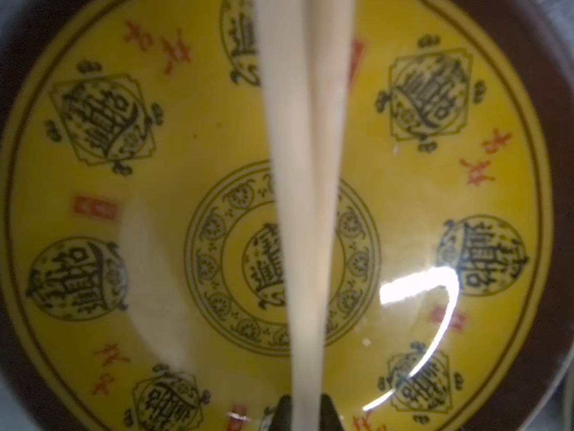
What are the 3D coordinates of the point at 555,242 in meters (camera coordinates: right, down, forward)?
(0.068, 0.006, 0.076)

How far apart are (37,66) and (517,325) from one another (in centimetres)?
12.9

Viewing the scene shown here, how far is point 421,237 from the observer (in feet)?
0.282

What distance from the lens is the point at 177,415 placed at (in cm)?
9.6

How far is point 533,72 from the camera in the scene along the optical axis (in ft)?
0.218

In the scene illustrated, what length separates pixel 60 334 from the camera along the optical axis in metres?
0.087

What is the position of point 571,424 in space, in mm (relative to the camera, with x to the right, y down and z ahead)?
(79, 54, 81)

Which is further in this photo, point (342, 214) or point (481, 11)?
point (342, 214)

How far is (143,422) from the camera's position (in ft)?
0.306

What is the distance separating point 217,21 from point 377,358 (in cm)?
9.4

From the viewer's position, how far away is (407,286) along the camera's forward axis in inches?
3.51

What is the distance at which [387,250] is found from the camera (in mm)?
87

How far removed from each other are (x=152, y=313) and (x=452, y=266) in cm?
8.6

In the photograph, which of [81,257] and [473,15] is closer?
[473,15]

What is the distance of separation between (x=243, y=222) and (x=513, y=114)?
2.75 inches

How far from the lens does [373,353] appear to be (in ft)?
0.309

